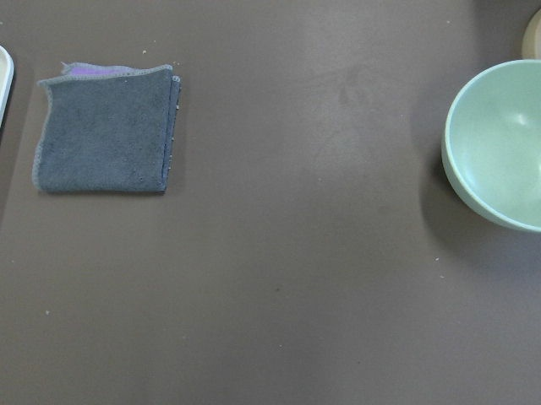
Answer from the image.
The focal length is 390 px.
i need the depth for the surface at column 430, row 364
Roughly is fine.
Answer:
Estimated at 302 millimetres.
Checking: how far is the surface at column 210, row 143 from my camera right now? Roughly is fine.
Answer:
368 millimetres from the camera.
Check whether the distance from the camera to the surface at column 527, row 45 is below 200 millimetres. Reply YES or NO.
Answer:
NO
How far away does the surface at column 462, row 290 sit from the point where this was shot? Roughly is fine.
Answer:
314 millimetres from the camera.
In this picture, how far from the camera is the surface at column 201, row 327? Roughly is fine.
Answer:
325 millimetres from the camera.
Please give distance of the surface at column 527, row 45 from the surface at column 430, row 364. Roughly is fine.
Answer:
Looks like 298 millimetres.
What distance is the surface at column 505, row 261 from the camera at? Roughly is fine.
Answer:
The depth is 317 millimetres.
